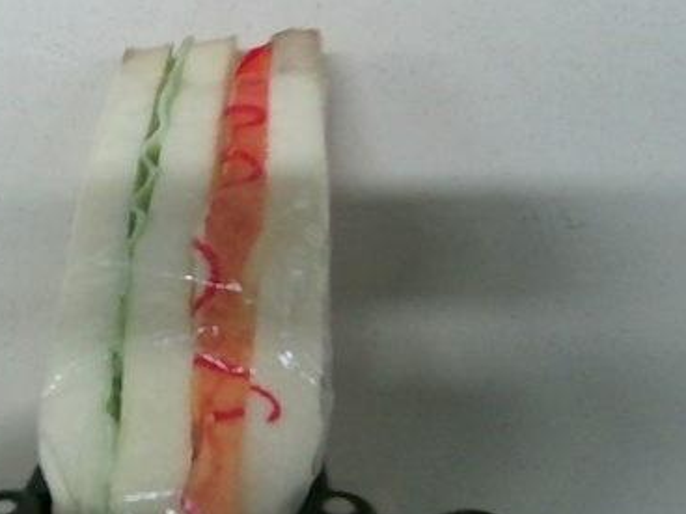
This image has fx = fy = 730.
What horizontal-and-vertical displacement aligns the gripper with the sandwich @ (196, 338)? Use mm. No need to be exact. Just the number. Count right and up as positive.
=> 3, 38
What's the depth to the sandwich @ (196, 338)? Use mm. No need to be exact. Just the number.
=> 121
